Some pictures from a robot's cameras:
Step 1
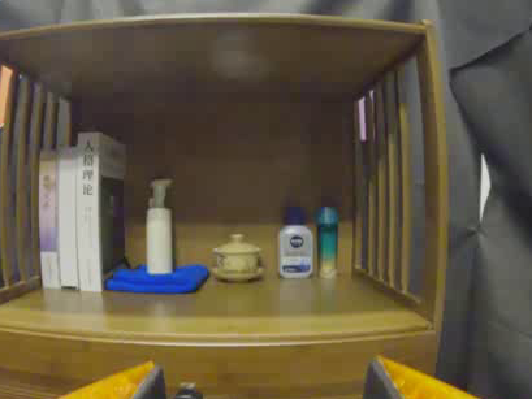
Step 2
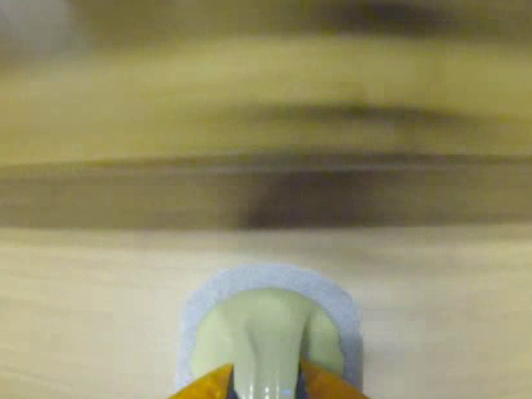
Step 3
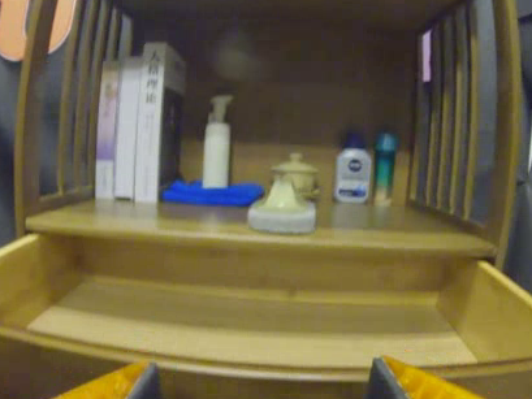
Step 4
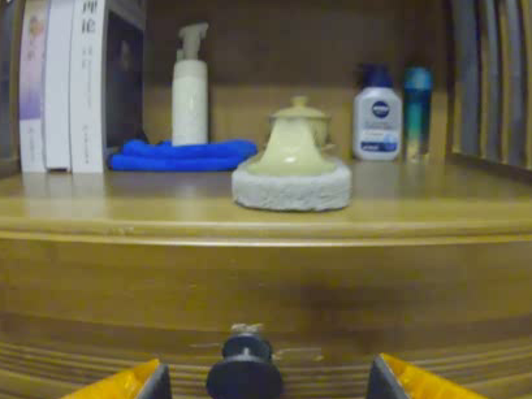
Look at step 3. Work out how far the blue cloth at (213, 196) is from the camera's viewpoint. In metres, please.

about 0.617 m

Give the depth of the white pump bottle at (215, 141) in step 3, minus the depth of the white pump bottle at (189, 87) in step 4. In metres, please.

0.218 m

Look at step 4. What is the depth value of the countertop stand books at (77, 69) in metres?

about 0.375 m

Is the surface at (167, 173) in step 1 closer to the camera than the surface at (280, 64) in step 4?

no

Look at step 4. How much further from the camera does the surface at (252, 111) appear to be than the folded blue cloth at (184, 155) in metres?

about 0.135 m

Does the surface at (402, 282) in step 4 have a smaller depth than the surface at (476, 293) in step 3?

yes

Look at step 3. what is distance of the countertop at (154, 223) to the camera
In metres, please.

about 0.453 m

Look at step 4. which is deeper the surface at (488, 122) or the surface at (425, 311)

the surface at (488, 122)

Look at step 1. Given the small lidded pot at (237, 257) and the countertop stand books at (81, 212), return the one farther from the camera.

the small lidded pot

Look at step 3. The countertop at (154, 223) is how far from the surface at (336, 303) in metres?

about 0.255 m

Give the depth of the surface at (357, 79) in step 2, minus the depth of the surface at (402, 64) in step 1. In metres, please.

-0.368 m

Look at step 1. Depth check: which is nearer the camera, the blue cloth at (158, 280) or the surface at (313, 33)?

the surface at (313, 33)

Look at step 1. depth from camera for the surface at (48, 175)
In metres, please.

about 0.582 m

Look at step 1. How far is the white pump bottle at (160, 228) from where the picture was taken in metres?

about 0.702 m

